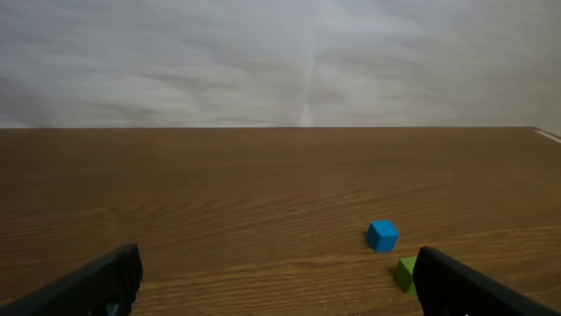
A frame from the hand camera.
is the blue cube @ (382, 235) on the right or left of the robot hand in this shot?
Right
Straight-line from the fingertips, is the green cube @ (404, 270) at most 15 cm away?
No
